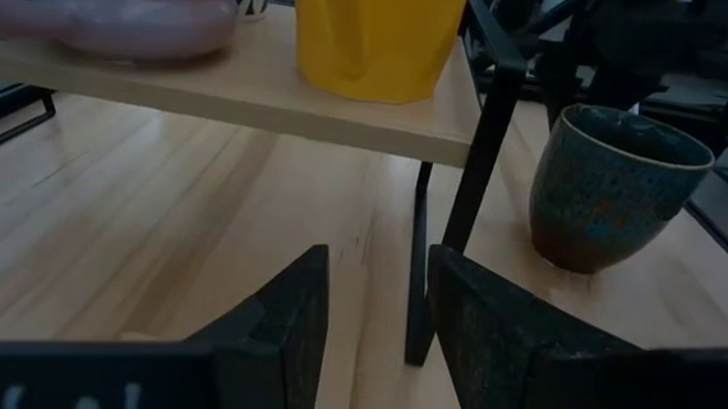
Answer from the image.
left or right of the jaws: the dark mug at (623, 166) right
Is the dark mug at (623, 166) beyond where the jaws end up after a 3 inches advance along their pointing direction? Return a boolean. true
